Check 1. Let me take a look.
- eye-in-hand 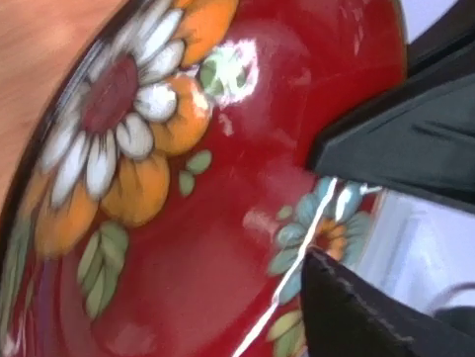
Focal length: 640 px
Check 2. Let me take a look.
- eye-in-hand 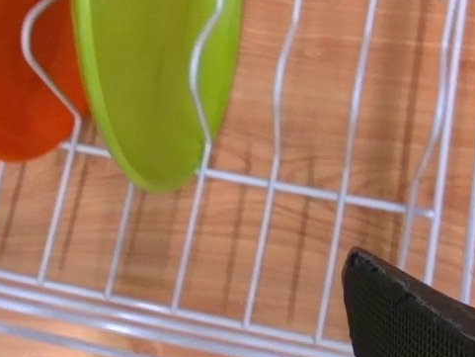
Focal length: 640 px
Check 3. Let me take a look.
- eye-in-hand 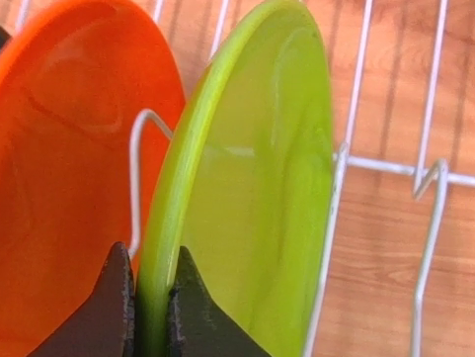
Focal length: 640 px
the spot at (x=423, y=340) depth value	273 mm.
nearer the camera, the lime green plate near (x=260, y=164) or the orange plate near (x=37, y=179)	The orange plate.
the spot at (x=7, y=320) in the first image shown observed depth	118 mm.
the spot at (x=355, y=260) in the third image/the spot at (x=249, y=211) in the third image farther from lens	The spot at (x=355, y=260) in the third image.
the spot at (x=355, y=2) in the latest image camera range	310 mm.
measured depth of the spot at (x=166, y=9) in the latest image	309 mm.
